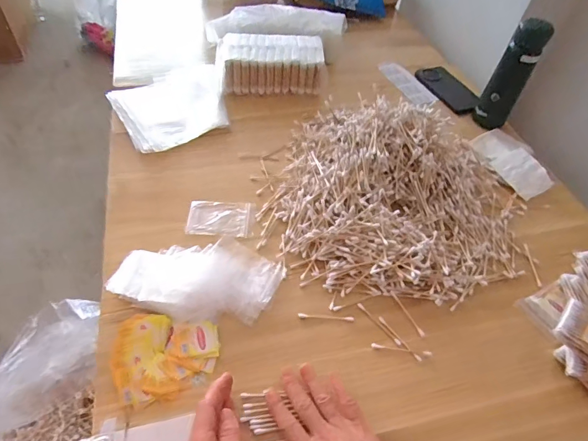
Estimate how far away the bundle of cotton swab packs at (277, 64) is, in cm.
78.8
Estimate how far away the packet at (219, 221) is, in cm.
58.6
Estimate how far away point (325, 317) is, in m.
0.497
